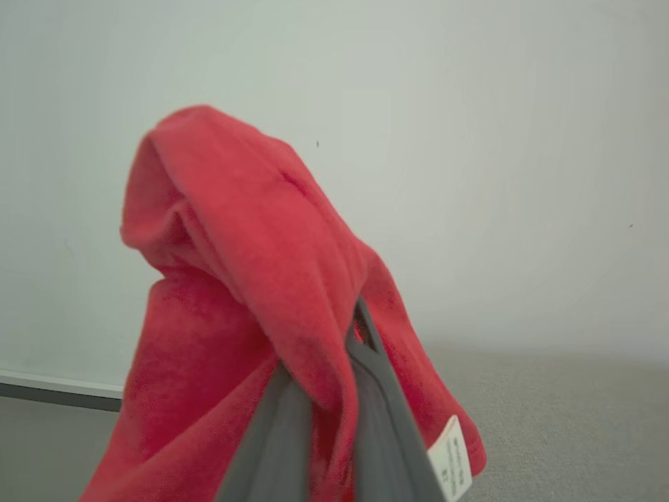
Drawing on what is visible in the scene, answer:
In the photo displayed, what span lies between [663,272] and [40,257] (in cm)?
109.6

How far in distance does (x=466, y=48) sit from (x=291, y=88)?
0.248 m

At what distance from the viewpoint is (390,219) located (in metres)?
0.554

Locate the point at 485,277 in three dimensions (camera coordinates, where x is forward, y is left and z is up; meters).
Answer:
(0.578, -0.259, -0.046)

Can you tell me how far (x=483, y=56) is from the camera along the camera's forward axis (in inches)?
18.76

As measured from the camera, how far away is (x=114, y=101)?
0.517 meters

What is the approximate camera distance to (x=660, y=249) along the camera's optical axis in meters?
0.542

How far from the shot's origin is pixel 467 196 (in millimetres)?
537

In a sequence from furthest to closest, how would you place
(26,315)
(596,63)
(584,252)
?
1. (26,315)
2. (584,252)
3. (596,63)

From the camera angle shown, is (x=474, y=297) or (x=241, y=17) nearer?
(x=241, y=17)

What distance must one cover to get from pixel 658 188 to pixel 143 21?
80.5 centimetres

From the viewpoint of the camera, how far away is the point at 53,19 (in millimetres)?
485

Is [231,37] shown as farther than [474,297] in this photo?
No

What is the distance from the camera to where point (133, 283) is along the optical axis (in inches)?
23.93

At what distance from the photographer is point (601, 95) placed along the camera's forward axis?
0.480m

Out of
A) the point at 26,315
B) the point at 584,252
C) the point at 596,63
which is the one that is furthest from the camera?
the point at 26,315

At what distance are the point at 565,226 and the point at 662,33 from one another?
0.286 m

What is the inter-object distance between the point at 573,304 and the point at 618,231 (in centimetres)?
14.1

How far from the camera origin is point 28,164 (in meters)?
0.548

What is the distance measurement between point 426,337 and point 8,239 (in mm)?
770

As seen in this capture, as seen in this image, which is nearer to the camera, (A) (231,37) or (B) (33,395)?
(A) (231,37)

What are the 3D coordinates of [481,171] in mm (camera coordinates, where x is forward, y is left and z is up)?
(525, -224, 121)

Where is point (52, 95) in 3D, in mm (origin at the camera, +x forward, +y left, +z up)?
(517, 425, 234)
